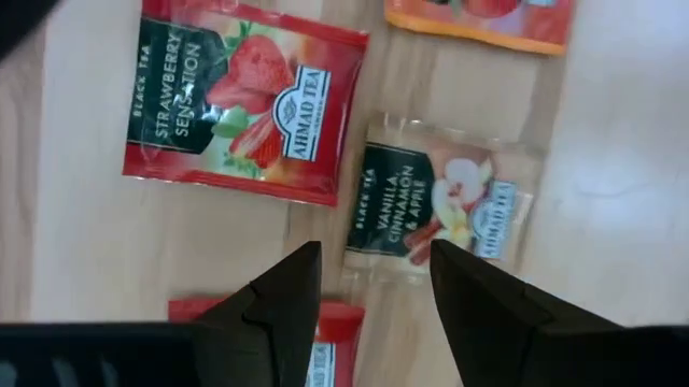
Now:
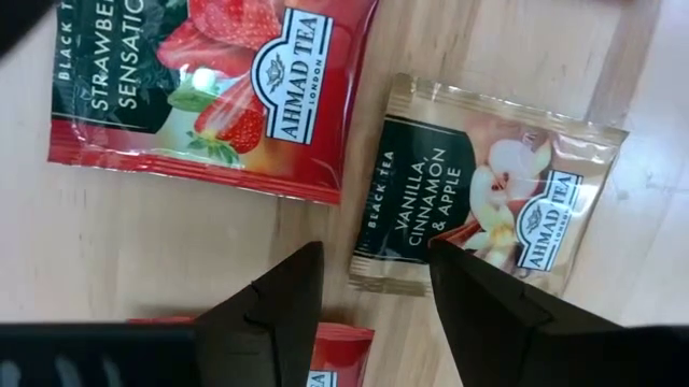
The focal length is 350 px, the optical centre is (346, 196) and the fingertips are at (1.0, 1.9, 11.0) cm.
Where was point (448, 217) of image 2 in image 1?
[418, 218]
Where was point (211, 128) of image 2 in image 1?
[241, 150]
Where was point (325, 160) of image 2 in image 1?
[326, 174]
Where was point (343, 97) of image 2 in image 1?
[339, 127]
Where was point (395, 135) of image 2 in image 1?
[374, 157]
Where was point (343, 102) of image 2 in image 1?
[339, 131]
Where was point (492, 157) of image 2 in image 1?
[447, 171]
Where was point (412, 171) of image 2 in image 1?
[388, 183]
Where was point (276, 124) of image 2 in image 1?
[289, 146]
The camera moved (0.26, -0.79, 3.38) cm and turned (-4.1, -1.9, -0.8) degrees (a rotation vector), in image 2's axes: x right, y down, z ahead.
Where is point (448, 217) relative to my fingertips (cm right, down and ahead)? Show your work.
Match in image 1: (418, 218)
Lens distortion: small
With the camera's turn undone = (418, 218) rotated by (4.1, 1.9, 0.8) degrees = (430, 194)
Parallax in y = 194 − 217 = -23 px
Pixels from centre = 194 − 196 = -2 px
Depth = (focal length × move down − pixels from centre × move ahead) ÷ parallax = (350 × (-0.79) − (-2) × 3.38) ÷ (-23) = (-276.5 − (-6.76)) ÷ (-23) = -269.74 ÷ (-23) = 11.7 cm
Right of the camera = (x − centre x) × depth ÷ focal length = (448 − 346) × 11.7 ÷ 350 = 3.4 cm
Down from the camera = (y − centre y) × depth ÷ focal length = (217 − 196) × 11.7 ÷ 350 = 0.7 cm
From the fingertips = (right, down, depth) − fingertips = (3.4, 0.7, 11.7) − (1.0, 1.9, 11.0) = (2.4, -1.2, 0.7) cm
If I closed now, would that point be between the fingertips? maybe
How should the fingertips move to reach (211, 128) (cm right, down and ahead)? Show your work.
Match in image 1: (241, 150)
Lens distortion: small
With the camera's turn undone = (241, 150) rotated by (4.1, 1.9, 0.8) degrees = (253, 123)
Parallax in x = 253 − 211 = 42 px
Pixels from centre = 253 − 346 = -93 px
Depth = (focal length × move right − pixels from centre × move ahead) ÷ parallax = (350 × 0.26 − (-93) × 3.38) ÷ 42 = (91 − (-314.34)) ÷ 42 = 405.34 ÷ 42 = 9.7 cm
Right of the camera = (x − centre x) × depth ÷ focal length = (211 − 346) × 9.7 ÷ 350 = -3.7 cm
Down from the camera = (y − centre y) × depth ÷ focal length = (128 − 196) × 9.7 ÷ 350 = -1.9 cm
From the fingertips = (right, down, depth) − fingertips = (-3.7, -1.9, 9.7) − (1.0, 1.9, 11.0) = (-4.7, -3.8, -1.3) cm
If I closed now, would that point be between the fingertips? no
